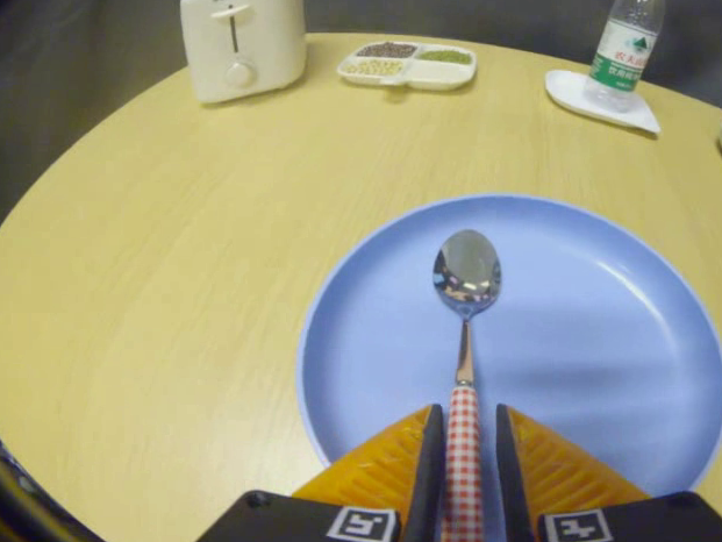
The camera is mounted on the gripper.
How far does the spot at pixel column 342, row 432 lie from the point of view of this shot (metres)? 0.152 metres
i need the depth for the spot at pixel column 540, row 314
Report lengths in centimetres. 18.3 centimetres
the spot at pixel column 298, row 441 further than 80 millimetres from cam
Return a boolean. true
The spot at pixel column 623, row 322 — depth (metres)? 0.169 metres
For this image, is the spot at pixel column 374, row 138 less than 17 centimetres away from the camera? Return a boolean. false
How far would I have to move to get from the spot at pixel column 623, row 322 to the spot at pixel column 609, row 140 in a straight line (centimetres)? 26.7 centimetres
